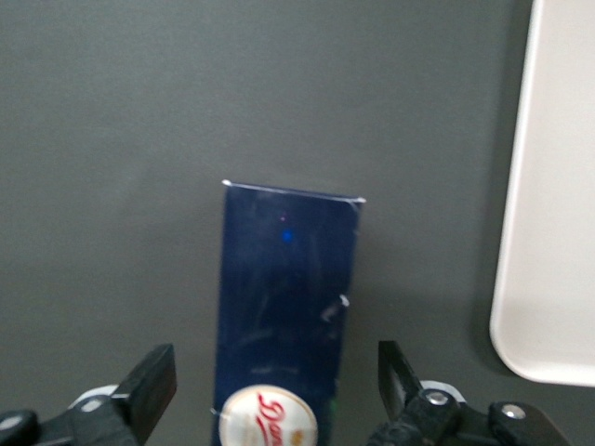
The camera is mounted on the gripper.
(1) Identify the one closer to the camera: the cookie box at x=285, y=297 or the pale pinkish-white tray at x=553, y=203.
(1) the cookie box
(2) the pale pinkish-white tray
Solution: (1)
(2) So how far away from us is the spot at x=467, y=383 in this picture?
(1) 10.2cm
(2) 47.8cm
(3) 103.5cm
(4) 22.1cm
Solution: (4)
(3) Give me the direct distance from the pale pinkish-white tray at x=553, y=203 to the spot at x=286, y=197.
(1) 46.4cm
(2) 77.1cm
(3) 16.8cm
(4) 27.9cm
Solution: (3)
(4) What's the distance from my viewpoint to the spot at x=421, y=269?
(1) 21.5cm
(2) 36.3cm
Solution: (1)
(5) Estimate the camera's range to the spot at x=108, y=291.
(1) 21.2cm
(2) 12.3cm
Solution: (1)
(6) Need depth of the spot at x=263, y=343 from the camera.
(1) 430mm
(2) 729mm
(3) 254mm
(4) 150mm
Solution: (4)
